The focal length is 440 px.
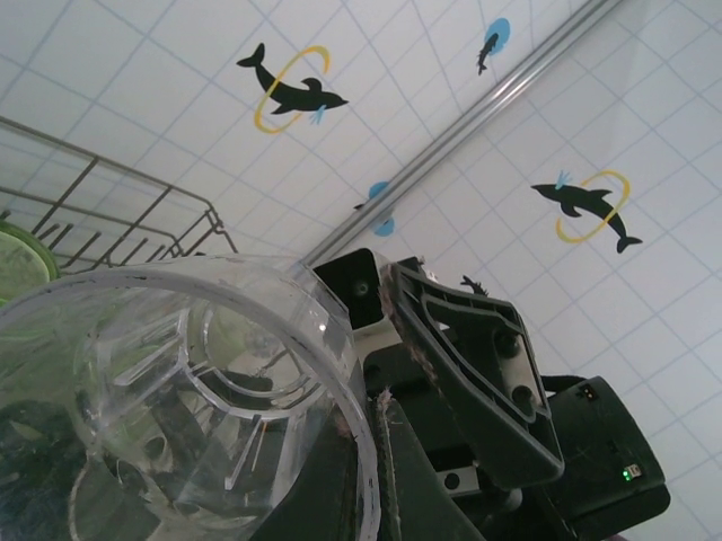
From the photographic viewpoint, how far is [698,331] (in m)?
0.641

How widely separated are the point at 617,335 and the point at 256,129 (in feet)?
2.020

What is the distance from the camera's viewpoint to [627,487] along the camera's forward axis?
20.0 cm

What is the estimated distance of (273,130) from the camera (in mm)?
586

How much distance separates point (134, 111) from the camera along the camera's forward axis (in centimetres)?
45.7

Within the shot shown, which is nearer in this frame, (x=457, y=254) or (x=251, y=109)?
(x=251, y=109)

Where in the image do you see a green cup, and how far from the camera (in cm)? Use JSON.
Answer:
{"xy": [17, 265], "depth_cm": 24.8}

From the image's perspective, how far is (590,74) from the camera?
75.0 centimetres

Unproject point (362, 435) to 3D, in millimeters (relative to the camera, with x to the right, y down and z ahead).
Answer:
(1, 31, 83)

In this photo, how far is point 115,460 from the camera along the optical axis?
12.1cm

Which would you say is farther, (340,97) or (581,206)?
(581,206)

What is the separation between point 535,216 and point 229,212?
0.507 m

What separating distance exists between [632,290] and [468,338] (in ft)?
2.129

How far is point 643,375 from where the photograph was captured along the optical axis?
662 millimetres

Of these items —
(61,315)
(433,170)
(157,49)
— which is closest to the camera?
(61,315)

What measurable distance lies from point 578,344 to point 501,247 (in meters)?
0.202

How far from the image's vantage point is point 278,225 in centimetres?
76.5

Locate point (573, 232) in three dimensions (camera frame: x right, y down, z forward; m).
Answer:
(0.355, -0.066, 0.730)
